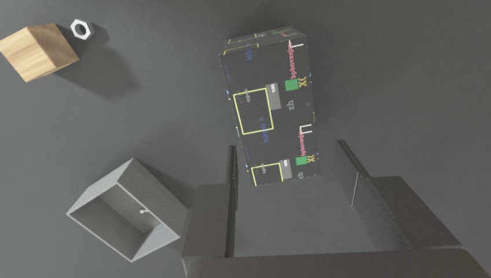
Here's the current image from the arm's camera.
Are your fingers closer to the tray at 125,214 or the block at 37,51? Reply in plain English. Weighing the tray against the block at 37,51, the one closer to the hand is the block.
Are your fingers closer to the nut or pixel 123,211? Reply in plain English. Weighing the nut against pixel 123,211, the one closer to the hand is the nut.
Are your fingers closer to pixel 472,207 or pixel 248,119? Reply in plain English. Weighing pixel 472,207 against pixel 248,119, the one closer to the hand is pixel 248,119.
